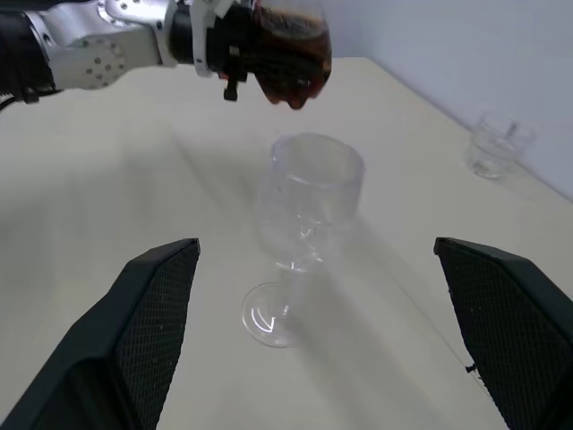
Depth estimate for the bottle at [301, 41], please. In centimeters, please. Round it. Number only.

30

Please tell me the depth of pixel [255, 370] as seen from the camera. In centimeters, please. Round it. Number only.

29

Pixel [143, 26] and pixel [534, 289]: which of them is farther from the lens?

pixel [143, 26]

